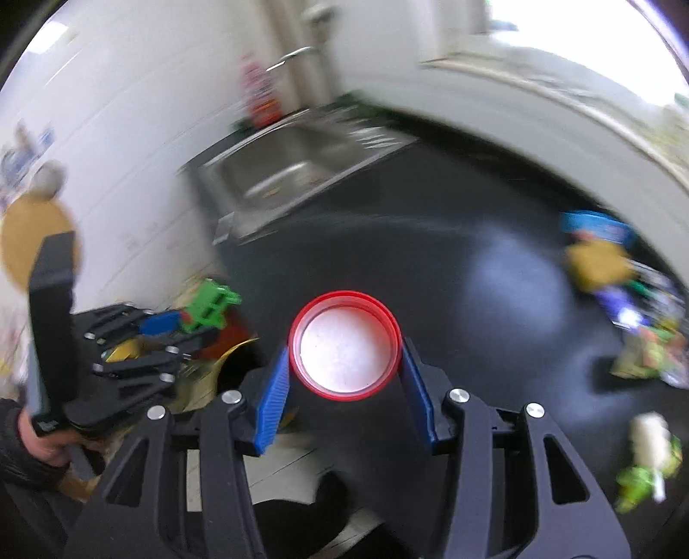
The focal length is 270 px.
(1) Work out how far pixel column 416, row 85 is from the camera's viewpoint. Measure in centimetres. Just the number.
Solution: 44.0
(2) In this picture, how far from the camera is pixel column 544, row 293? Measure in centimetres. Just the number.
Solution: 26.0
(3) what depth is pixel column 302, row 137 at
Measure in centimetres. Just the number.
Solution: 72.9
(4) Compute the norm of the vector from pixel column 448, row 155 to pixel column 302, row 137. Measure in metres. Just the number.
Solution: 0.482
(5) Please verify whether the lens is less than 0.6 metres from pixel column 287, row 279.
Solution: yes
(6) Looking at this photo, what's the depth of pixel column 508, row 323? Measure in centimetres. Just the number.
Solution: 25.3
